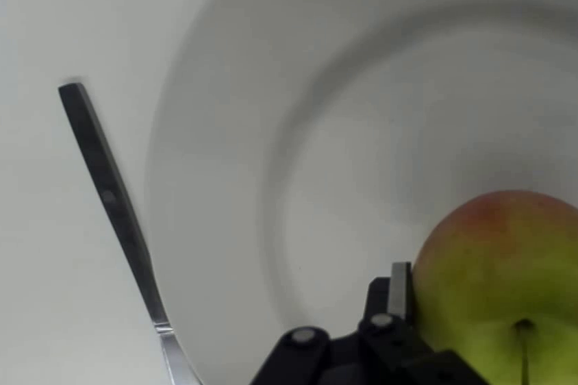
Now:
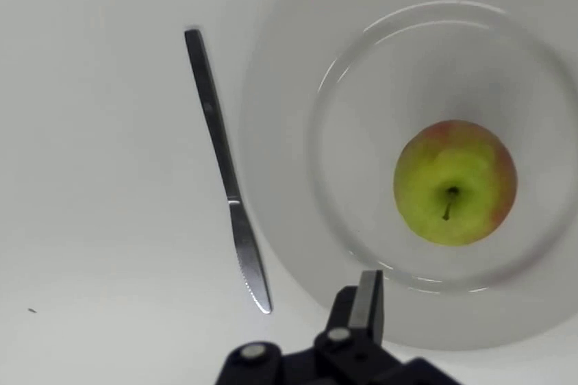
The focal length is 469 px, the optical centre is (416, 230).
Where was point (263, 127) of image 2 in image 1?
[188, 223]
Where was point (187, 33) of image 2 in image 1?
[64, 90]
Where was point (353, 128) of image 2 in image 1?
[333, 210]
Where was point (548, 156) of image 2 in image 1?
out of view
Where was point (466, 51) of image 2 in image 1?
[503, 73]
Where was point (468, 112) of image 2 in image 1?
[514, 169]
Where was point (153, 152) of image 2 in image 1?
[38, 269]
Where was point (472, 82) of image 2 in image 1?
[517, 122]
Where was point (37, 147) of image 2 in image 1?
out of view
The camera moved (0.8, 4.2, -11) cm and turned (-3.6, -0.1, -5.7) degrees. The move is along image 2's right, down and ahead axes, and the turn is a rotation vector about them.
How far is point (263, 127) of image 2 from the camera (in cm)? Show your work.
In image 1: (188, 223)
Lens distortion: small
Without the rotation = (188, 223) rotated by (3.6, 0.1, 5.7) degrees = (191, 171)
Parallax in x = 191 - 263 = -72 px
Pixels from centre = 191 - 416 = -225 px
Depth = (focal length × move right - pixels from centre × move ahead) / parallax = (469 × 0.8 - (-225) × (-11)) / (-72) = (375.2 - 2475) / (-72) = -2099.8 / (-72) = 29.2 cm
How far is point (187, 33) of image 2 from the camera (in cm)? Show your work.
In image 1: (64, 90)
Lens distortion: small
Without the rotation = (64, 90) rotated by (3.6, 0.1, 5.7) degrees = (74, 22)
Parallax in x = 74 - 187 = -113 px
Pixels from centre = 74 - 416 = -342 px
Depth = (focal length × move right - pixels from centre × move ahead) / parallax = (469 × 0.8 - (-342) × (-11)) / (-113) = (375.2 - 3762) / (-113) = -3386.8 / (-113) = 30.0 cm
